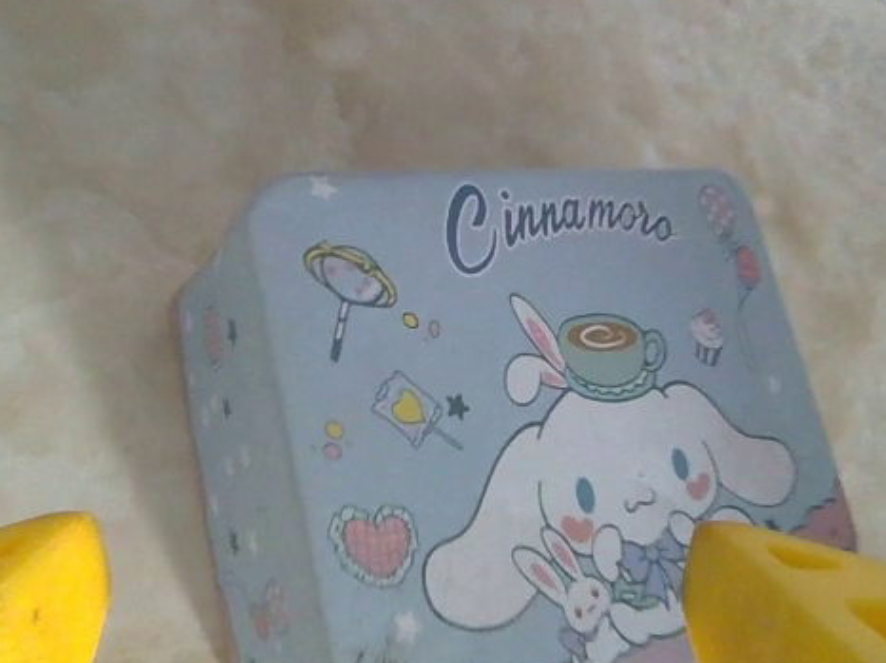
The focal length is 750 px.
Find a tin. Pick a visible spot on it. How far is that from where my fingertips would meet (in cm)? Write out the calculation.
Where the fingertips would meet: pixel (396, 556), depth ≈ 9.4 cm
Tin: pixel (500, 430), depth ≈ 17.1 cm
Forward = object depth − fingertip depth = 17.1 − 9.4 = 7.7 cm
Right of the fingertips ≈ 2.4 cm
Down from the fingertips ≈ -0.1 cm
Straight-line distance = √(forward² + right² + down²) = √(7.7² + 2.4² + (-0.1)²) = 8.1 cm
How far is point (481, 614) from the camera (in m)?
0.155
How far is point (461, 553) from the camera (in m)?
0.157
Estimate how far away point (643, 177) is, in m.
0.219
